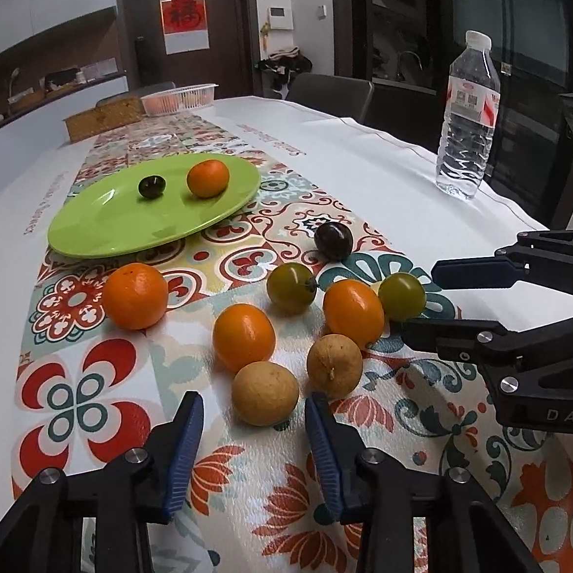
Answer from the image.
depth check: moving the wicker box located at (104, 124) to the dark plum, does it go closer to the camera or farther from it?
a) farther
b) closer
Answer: b)
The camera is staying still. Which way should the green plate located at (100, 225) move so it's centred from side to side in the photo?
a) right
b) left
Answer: a)
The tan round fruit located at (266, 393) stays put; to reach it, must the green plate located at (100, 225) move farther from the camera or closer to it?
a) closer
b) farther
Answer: a)
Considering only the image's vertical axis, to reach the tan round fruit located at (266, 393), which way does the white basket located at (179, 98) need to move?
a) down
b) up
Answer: a)
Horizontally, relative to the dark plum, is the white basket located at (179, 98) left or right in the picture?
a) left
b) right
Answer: a)
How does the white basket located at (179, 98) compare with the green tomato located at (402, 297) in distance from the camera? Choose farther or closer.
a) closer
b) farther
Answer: b)
